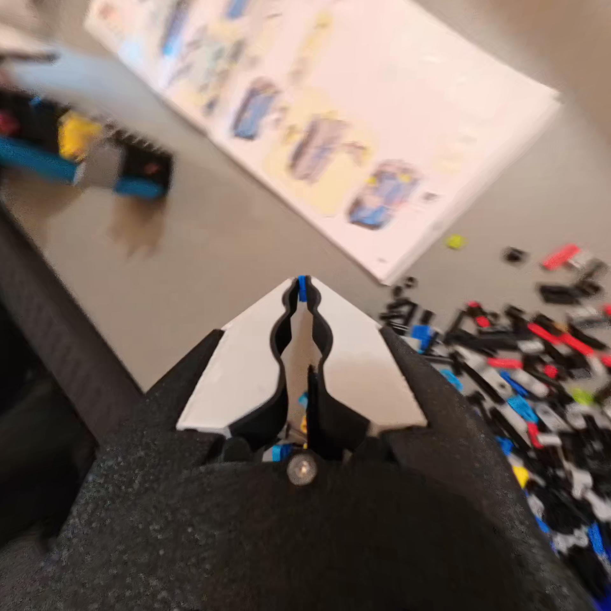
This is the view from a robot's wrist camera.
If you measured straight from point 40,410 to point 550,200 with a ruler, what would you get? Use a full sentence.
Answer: Point 40,410 and point 550,200 sit about 548 mm from each other.
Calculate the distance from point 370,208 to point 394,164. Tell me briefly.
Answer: Straight-line distance, point 370,208 to point 394,164: 29 mm.
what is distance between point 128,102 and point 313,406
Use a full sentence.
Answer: The Euclidean distance from point 128,102 to point 313,406 measures 322 mm.
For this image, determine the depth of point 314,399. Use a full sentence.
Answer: Point 314,399 appears at a camera distance of 205 mm.
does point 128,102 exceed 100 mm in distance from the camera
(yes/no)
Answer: yes
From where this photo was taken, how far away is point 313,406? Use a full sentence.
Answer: From where the picture was taken, point 313,406 is about 206 mm away.
